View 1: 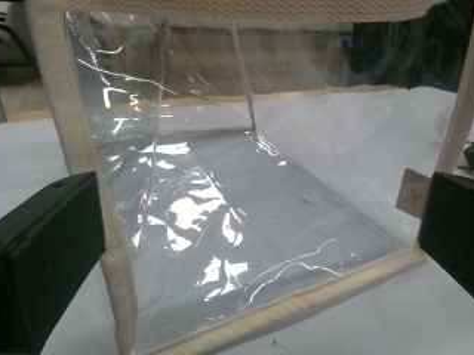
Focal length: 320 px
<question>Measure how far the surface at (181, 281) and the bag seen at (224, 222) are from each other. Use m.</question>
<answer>The surface at (181, 281) and the bag seen at (224, 222) are 0.062 metres apart.</answer>
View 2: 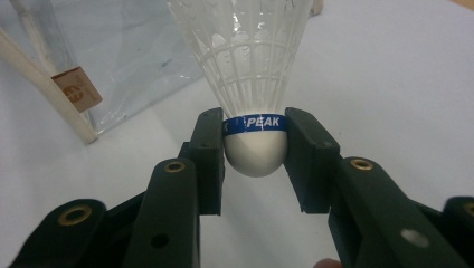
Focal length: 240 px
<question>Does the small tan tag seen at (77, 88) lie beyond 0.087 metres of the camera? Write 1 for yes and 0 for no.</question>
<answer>1</answer>
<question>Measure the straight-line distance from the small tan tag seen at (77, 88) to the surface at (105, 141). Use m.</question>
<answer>Straight-line distance, the small tan tag seen at (77, 88) to the surface at (105, 141): 0.047 metres.</answer>
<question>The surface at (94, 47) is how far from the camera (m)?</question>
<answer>The picture puts the surface at (94, 47) at a depth of 0.243 metres.</answer>
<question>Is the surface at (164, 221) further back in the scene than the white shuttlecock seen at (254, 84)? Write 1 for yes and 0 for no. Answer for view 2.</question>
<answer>0</answer>
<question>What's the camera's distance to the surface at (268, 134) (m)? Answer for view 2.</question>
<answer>In camera coordinates, the surface at (268, 134) has a depth of 0.095 metres.</answer>
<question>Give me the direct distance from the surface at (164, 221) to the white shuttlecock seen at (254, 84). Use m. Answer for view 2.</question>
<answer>distance from the surface at (164, 221) to the white shuttlecock seen at (254, 84) is roughly 0.064 metres</answer>
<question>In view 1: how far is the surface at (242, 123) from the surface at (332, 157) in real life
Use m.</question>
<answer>The distance separating the surface at (332, 157) and the surface at (242, 123) is roughly 0.128 metres.</answer>
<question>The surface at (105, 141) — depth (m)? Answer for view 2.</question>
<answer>The surface at (105, 141) lies at roughly 0.187 metres from the camera.</answer>
